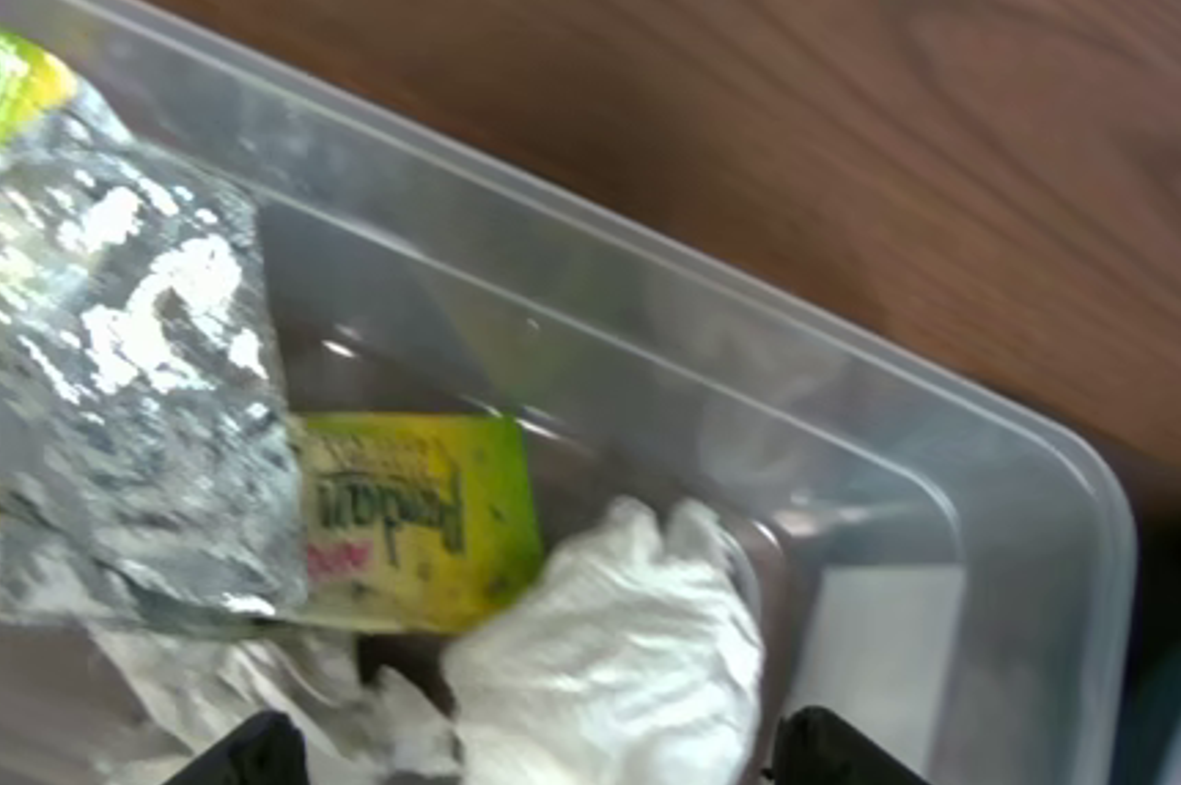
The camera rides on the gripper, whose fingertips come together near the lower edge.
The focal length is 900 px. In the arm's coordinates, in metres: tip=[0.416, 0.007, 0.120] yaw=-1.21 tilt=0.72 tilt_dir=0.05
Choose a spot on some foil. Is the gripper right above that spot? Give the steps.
Foil: pixel (97, 374)
Spot straight below the gripper: (401, 694)
Error right in the image ≈ -0.061 m
Error up in the image ≈ 0.056 m
Image right, in the arm's axes = (cos(yaw), sin(yaw)) = (cos(-1.21), sin(-1.21)) = (0.353, -0.936)
Image up, in the arm's axes = (-sin(yaw), cos(yaw)) = (0.936, 0.353)
Move = error right × image right + error up × image up = -0.061 × (0.353, -0.936) + 0.056 × (0.936, 0.353) = (0.031, 0.077) m
Goal = tip + move = (0.416, 0.007) + (0.031, 0.077) = (0.447, 0.084) m
Length of the move = √(0.031² + 0.077²) = 0.083 m
Lined up (within 0.02 m)? 0.083 ≥ 0.02, so no
